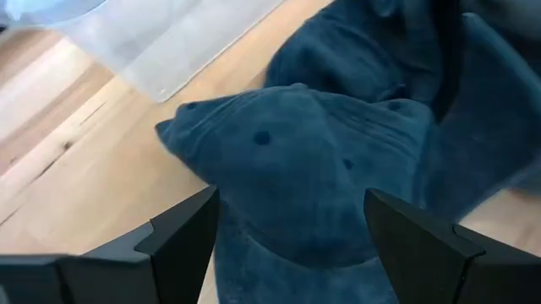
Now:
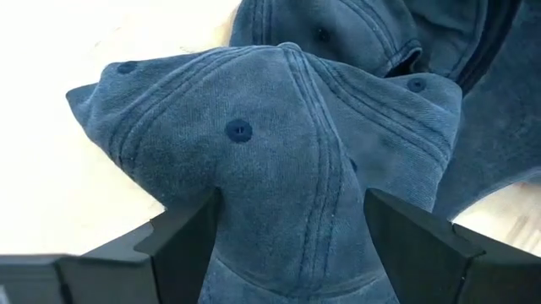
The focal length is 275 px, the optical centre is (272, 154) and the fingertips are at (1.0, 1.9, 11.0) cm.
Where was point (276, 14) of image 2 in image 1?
[294, 67]
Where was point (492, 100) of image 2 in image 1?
[464, 120]
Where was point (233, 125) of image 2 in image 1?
[259, 135]
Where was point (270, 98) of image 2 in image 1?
[284, 118]
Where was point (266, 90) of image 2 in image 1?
[282, 113]
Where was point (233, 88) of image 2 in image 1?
[259, 113]
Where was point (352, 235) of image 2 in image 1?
[349, 209]
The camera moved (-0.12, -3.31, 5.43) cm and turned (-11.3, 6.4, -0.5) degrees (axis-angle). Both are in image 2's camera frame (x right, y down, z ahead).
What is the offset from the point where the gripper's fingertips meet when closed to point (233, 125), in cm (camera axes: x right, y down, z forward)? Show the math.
In image 1: (259, 135)
Lens distortion: small
Without the rotation = (259, 135) rotated by (11.3, -6.4, 0.5) degrees = (227, 78)
Disparity in y = 78 - 125 = -47 px
Pixels from centre = 78 - 154 = -76 px
Depth = (focal length * move down - pixels from centre * move ahead) / disparity = (275 * (-3.31) - (-76) * 5.43) / (-47) = (-910.25 - (-412.68)) / (-47) = -497.57 / (-47) = 10.6 cm
Right of the camera = (x - centre x) * depth / focal length = (233 - 272) * 10.6 / 275 = -1.5 cm
Down from the camera = (y - centre y) * depth / focal length = (125 - 154) * 10.6 / 275 = -1.1 cm
From the fingertips = (right, down, depth) - fingertips = (-1.5, -1.1, 10.6) - (1.0, 1.9, 11.0) = (-2.5, -3.0, -0.4) cm
Is that point where the fingertips would close? no
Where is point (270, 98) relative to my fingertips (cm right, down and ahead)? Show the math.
In image 1: (284, 118)
Lens distortion: small
Without the rotation = (284, 118) rotated by (11.3, -6.4, 0.5) degrees = (254, 60)
Disparity in y = 60 - 98 = -38 px
Pixels from centre = 60 - 154 = -94 px
Depth = (focal length * move down - pixels from centre * move ahead) / disparity = (275 * (-3.31) - (-94) * 5.43) / (-38) = (-910.25 - (-510.42)) / (-38) = -399.83 / (-38) = 10.5 cm
Right of the camera = (x - centre x) * depth / focal length = (270 - 272) * 10.5 / 275 = -0.1 cm
Down from the camera = (y - centre y) * depth / focal length = (98 - 154) * 10.5 / 275 = -2.1 cm
From the fingertips = (right, down, depth) - fingertips = (-0.1, -2.1, 10.5) - (1.0, 1.9, 11.0) = (-1.1, -4.0, -0.5) cm
Is that point where the fingertips would close? no
